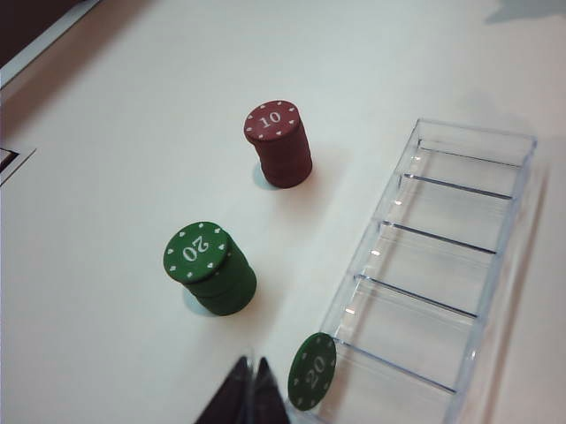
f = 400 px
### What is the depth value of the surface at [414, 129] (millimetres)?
approx. 312 mm

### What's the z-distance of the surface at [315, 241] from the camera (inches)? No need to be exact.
approx. 11 in

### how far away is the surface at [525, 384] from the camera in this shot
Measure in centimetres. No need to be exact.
approx. 20 cm

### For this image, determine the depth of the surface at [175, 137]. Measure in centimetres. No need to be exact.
approx. 38 cm

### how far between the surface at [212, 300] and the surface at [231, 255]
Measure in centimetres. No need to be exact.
approx. 3 cm

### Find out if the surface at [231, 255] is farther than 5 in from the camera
yes

